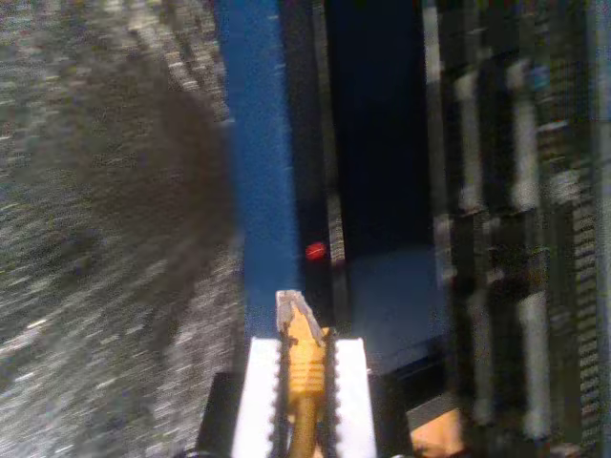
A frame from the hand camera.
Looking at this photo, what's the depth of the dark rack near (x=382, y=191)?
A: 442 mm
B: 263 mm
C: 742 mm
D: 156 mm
A
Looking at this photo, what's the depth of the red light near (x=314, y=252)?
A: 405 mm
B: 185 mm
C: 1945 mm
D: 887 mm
A
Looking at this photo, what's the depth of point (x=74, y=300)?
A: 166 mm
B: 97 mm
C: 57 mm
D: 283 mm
D
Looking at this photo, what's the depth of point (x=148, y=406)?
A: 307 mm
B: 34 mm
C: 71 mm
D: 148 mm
A
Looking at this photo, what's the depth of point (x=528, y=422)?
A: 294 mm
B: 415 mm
A
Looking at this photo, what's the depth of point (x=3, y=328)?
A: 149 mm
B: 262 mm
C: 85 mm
B
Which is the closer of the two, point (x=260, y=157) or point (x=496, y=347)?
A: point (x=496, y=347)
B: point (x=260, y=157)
A
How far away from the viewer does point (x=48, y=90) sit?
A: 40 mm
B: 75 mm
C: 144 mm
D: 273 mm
D
